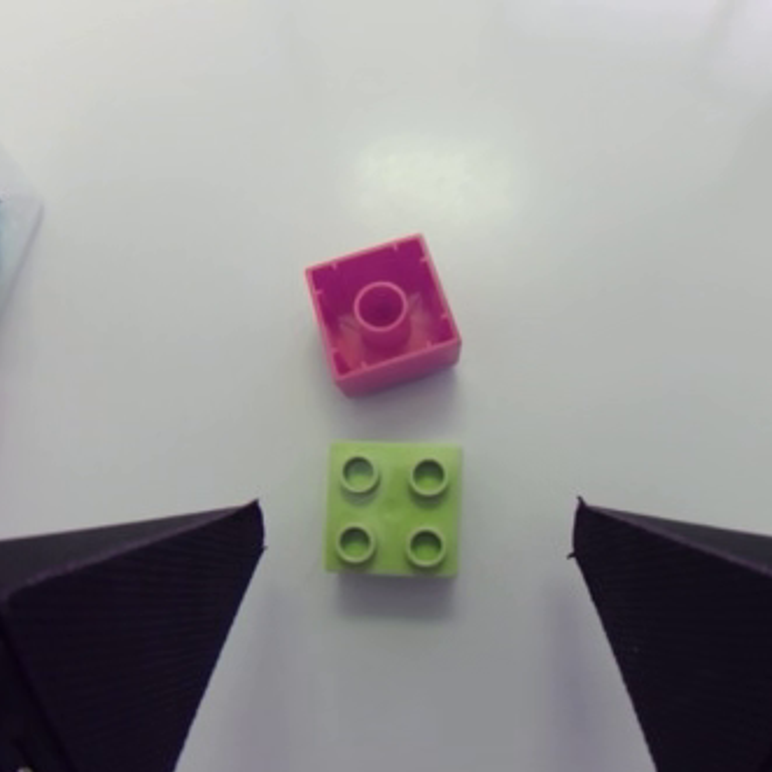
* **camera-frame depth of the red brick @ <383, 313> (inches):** 5
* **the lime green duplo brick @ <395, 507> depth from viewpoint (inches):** 5
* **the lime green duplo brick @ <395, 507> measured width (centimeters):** 3
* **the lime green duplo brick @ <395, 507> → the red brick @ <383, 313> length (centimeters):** 5
